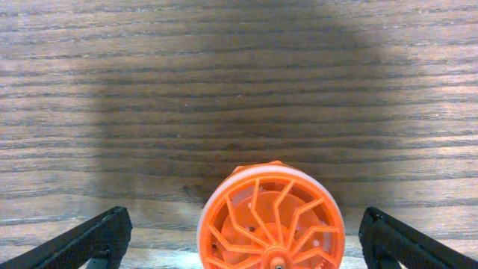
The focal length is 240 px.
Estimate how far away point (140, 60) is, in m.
0.104
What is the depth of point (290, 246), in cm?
7.8
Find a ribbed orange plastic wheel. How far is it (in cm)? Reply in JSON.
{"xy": [271, 225], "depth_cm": 8.4}
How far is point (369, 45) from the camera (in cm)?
10.4
